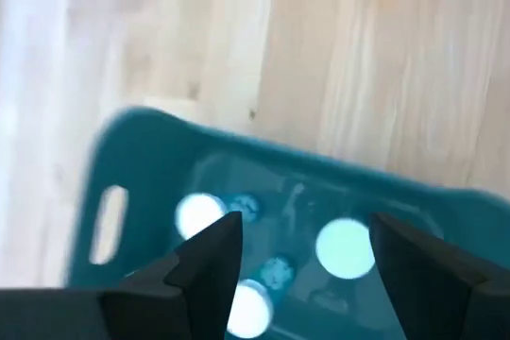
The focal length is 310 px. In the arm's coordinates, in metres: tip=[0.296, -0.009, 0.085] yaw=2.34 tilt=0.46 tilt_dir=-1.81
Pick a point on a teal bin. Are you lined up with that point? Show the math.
Teal bin: pixel (145, 150)
Where the gripper would land: (332, 207)
Offset right in the picture ≈ -0.101 m
Offset up in the picture ≈ 0.034 m
Picture right, in the arm's axes = (cos(yaw), sin(yaw)) = (cos(2.34), sin(2.34)) = (-0.696, 0.718)
Picture up, in the arm's axes = (-sin(yaw), cos(yaw)) = (-0.718, -0.696)
Move = offset right · picture right + offset up · picture up = -0.101 · (-0.696, 0.718) + 0.034 · (-0.718, -0.696) = (0.046, -0.096) m
Goal = tip + move = (0.296, -0.009) + (0.046, -0.096) = (0.342, -0.105) m
Length of the move = √(0.046² + (-0.096)²) = 0.106 m
Lined up (within 0.02 m)? 0.106 ≥ 0.02, so no
